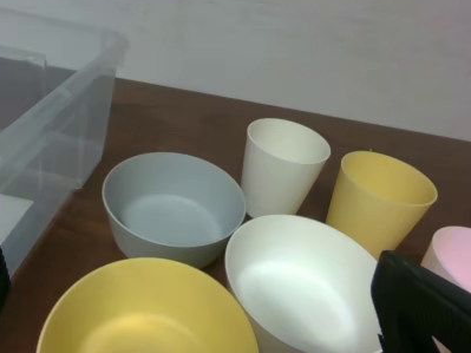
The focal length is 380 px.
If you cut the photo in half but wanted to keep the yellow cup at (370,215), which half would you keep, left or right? right
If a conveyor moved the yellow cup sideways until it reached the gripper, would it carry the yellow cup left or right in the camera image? left
